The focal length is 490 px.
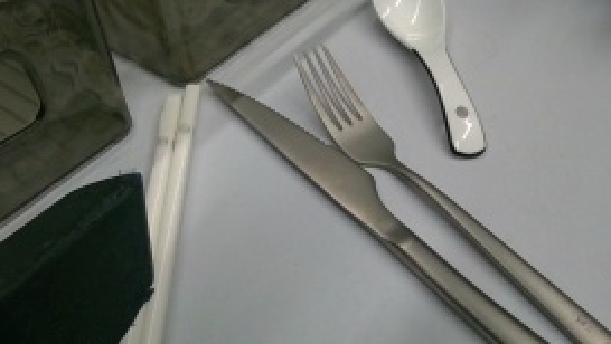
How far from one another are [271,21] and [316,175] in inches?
4.51

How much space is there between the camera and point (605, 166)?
0.211 meters

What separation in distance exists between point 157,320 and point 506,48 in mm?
230

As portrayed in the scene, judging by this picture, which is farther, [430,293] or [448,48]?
[448,48]

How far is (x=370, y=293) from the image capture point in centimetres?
17.3

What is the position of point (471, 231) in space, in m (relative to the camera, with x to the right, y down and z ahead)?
(0.065, 0.023, 0.186)

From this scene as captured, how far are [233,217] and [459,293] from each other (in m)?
0.090

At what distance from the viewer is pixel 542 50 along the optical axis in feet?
0.883

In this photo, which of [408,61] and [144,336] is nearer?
[144,336]

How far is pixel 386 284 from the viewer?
0.175 metres

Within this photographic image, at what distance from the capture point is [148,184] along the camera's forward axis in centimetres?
20.7

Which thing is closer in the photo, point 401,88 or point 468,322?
point 468,322

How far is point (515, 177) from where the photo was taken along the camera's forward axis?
0.681 feet

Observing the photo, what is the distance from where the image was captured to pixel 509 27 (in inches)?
11.16

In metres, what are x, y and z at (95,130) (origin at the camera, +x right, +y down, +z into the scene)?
(-0.087, -0.017, 0.207)

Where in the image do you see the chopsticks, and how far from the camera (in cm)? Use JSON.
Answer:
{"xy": [168, 182], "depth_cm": 20.5}

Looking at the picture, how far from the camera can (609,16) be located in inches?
11.56

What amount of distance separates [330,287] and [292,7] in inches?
6.99
